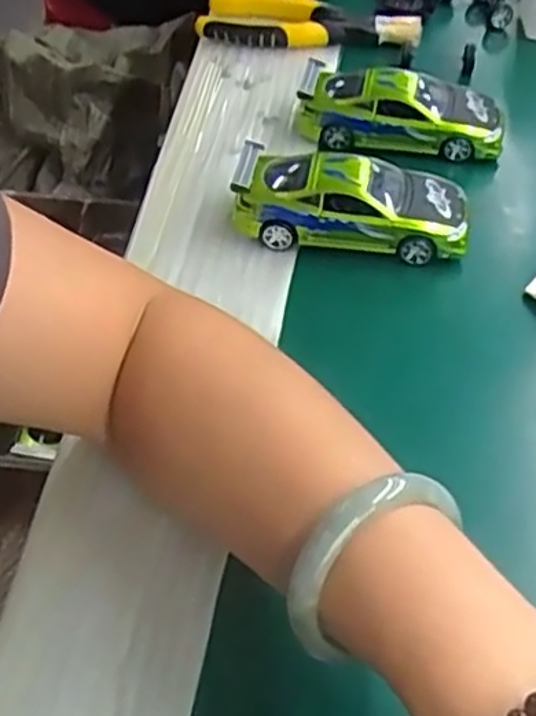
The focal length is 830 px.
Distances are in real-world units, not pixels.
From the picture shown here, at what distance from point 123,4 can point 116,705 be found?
1099mm

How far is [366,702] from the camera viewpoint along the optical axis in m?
0.302

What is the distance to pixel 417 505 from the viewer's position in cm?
25.8

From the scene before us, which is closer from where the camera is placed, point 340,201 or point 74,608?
point 74,608

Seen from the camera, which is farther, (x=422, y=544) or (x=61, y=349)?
(x=61, y=349)

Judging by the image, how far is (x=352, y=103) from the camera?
51.2 cm

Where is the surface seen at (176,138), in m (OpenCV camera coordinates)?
(-0.062, -0.149, 0.556)

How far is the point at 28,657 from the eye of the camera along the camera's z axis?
32.3 cm

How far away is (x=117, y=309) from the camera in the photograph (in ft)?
1.068

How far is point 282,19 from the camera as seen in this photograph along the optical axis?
63.0cm

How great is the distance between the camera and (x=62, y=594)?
33.7 cm

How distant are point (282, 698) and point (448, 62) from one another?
0.469 meters

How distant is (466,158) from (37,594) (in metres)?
0.353

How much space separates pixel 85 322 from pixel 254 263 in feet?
0.536

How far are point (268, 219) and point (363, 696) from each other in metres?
0.246

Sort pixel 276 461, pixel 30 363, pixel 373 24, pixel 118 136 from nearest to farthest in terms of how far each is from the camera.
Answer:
pixel 276 461 < pixel 30 363 < pixel 373 24 < pixel 118 136

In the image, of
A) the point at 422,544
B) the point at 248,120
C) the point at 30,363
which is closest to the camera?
the point at 422,544

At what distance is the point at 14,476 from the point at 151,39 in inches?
24.60

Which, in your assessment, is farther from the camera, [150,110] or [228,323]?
[150,110]

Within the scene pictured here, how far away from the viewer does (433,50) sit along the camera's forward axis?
0.611 metres

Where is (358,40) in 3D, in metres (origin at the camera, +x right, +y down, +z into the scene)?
(0.070, -0.246, 0.624)

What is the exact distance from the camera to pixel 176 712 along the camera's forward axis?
0.305 m

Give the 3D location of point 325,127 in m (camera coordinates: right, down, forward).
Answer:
(0.036, -0.147, 0.516)
